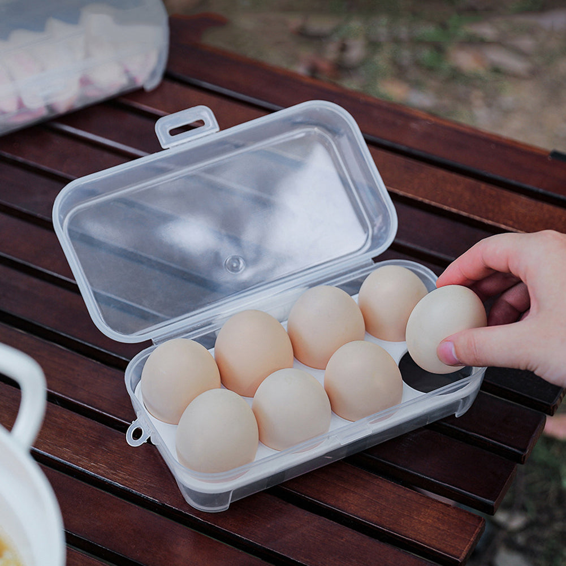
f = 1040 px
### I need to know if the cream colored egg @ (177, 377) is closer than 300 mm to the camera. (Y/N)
N

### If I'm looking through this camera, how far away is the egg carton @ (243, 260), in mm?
602

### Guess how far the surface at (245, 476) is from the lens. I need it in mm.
521

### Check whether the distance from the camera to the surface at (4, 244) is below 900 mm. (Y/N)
Y

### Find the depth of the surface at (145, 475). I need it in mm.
547

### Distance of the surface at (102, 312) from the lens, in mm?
581

